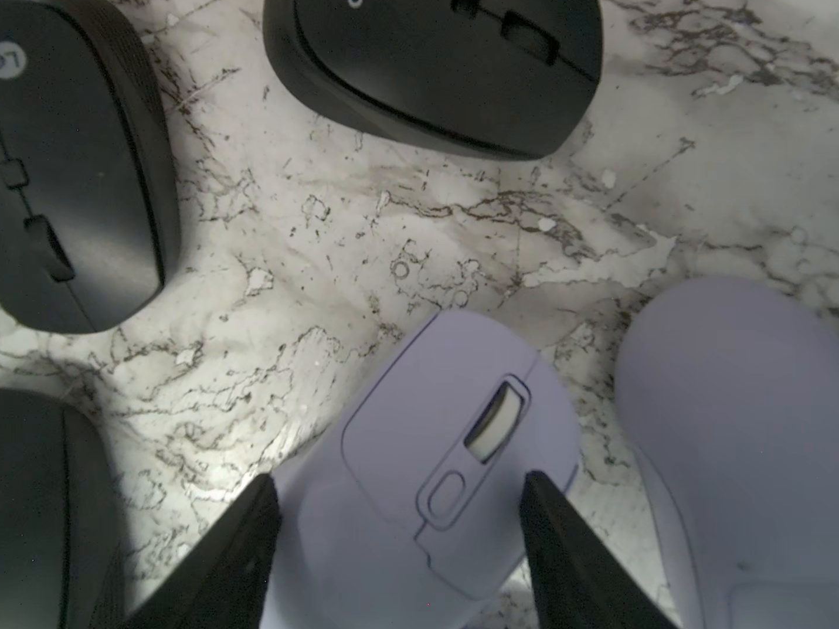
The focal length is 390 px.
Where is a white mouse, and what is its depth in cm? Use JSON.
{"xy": [399, 543], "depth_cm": 8.6}
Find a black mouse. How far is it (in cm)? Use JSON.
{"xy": [434, 40], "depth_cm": 9.7}
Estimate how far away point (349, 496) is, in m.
0.088
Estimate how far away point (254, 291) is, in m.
0.126
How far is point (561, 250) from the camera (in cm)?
12.2
